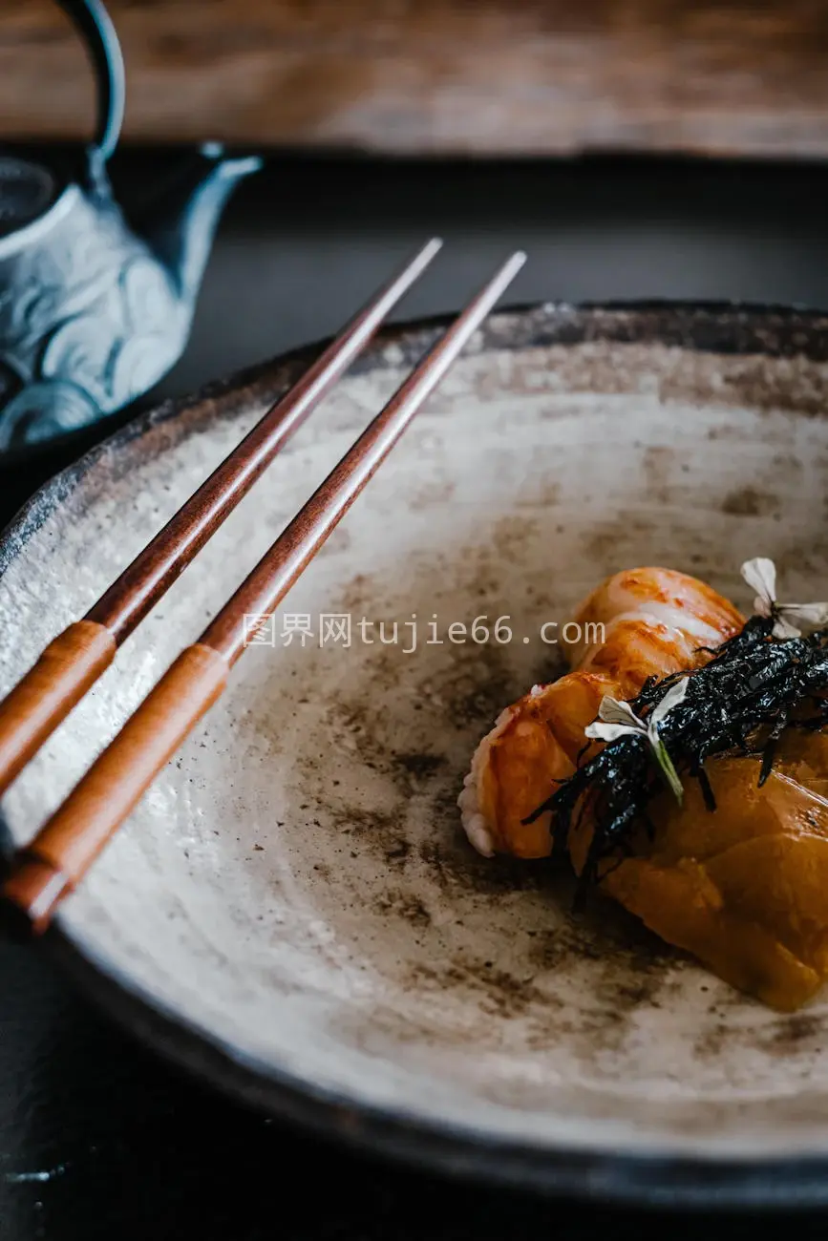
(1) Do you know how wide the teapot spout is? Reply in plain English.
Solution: The true width of the teapot spout is 19 millimetres.
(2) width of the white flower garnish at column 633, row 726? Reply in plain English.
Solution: The real-world width of the white flower garnish at column 633, row 726 is close to 18 millimetres.
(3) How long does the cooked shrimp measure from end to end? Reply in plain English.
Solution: End to end, the cooked shrimp spans about 71 millimetres.
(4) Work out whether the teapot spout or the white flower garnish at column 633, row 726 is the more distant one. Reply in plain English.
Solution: Checking the teapot spout against the white flower garnish at column 633, row 726, the farther from the camera turns out to be the teapot spout.
